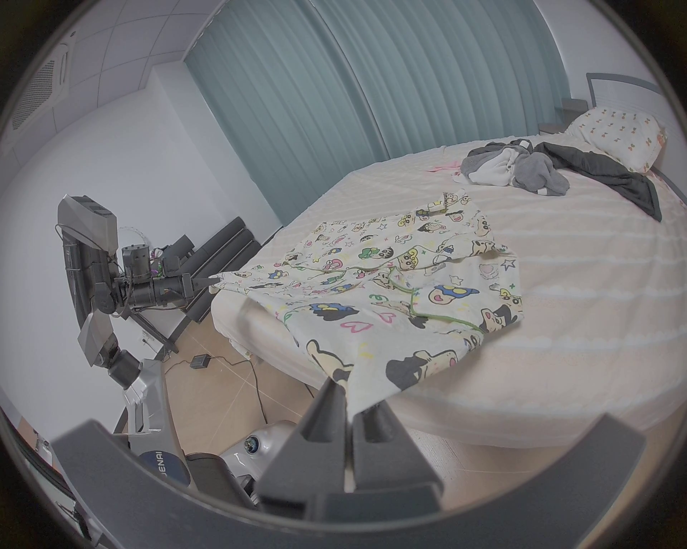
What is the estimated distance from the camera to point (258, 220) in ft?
7.270

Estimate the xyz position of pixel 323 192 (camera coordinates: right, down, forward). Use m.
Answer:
(-0.219, -0.917, 1.954)

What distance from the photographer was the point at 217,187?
5.802 ft

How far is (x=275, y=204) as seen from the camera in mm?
2274

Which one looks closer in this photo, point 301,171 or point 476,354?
point 476,354

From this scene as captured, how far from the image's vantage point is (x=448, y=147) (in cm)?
95.2

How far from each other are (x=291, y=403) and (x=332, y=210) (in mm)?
852

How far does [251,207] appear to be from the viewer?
2.126m

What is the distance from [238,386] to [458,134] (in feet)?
7.339

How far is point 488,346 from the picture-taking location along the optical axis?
0.170 meters

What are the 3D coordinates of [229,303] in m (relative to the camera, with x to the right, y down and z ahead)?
(-0.375, 0.096, 0.550)

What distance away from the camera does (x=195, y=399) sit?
2.672ft

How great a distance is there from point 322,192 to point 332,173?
26.8 centimetres

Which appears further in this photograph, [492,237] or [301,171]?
[301,171]

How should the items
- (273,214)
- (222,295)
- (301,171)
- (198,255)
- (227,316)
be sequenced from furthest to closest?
(273,214)
(301,171)
(198,255)
(222,295)
(227,316)

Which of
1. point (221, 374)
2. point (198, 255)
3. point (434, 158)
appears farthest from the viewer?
point (198, 255)

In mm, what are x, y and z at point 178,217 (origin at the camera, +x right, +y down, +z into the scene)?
(-1714, -590, 1470)

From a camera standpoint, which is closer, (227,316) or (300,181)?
(227,316)

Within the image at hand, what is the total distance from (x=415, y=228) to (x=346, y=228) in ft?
0.750

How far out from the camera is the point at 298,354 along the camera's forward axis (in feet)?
1.003

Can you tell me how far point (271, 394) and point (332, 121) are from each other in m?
2.039

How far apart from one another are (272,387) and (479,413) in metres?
0.857

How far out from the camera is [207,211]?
67.72 inches
